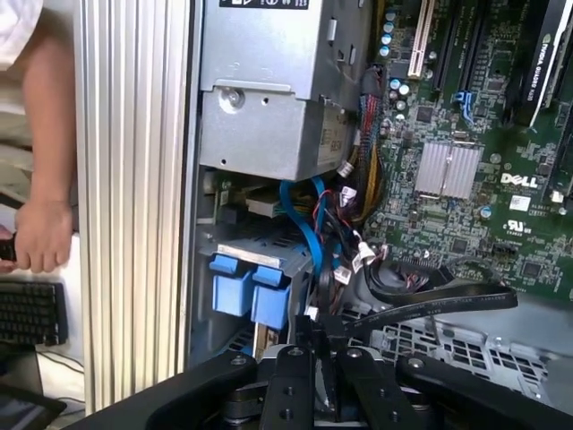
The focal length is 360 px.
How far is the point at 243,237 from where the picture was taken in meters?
0.250

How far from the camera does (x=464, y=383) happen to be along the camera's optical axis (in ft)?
0.311

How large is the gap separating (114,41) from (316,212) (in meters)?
0.341

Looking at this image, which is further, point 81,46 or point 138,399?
point 81,46

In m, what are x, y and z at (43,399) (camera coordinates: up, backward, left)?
(-0.324, -0.626, 0.436)

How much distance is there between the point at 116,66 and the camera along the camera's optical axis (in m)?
0.415

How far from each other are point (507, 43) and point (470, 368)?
25.7cm

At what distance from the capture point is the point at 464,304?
0.580 ft

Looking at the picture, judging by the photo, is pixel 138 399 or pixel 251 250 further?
pixel 251 250

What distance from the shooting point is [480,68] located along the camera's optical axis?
0.273m

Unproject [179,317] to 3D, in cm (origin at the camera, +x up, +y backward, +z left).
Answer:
(-6.7, -24.0, 7.3)

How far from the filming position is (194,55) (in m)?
0.194

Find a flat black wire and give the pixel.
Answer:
(448,302)

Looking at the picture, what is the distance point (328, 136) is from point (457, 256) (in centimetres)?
16.5

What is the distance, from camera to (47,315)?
0.678 m

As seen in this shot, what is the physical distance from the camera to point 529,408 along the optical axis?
82 millimetres

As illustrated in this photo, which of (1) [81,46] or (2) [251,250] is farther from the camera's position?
(1) [81,46]

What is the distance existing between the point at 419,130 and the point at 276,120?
0.161 metres
